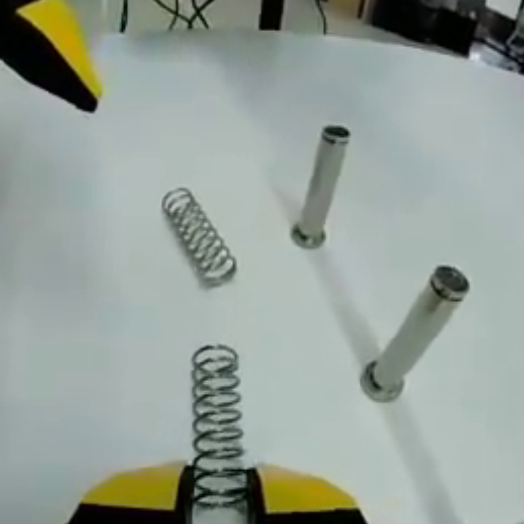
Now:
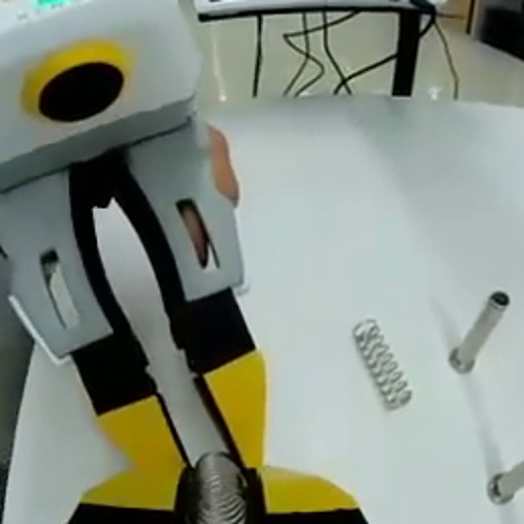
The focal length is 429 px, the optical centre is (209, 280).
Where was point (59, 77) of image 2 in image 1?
moved
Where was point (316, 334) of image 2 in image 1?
[123, 215]
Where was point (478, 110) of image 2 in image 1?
[346, 42]
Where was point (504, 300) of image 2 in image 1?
[344, 133]
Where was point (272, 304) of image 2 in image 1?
[76, 191]
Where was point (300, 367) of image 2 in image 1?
[99, 247]
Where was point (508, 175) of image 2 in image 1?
[373, 88]
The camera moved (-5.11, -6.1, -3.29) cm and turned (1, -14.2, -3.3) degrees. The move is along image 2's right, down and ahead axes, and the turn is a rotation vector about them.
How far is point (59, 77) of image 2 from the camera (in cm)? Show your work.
In image 1: it moved, so can't triangulate
Depth by eye ≈ 8.5 cm
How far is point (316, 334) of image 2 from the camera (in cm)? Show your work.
In image 1: (123, 215)
Lens distortion: small
With the camera's turn undone = (123, 215) rotated by (-1, 14.2, 3.3) degrees = (234, 222)
Shift in y = 222 − 334 = -112 px
Pixels from centre = 222 − 280 = -58 px
Depth = (focal length × move down − pixels from centre × move ahead) / shift = (429 × (-6.1) − (-58) × (-3.29)) / (-112) = (-2616.9 − 190.82) / (-112) = -2807.72 / (-112) = 25.1 cm
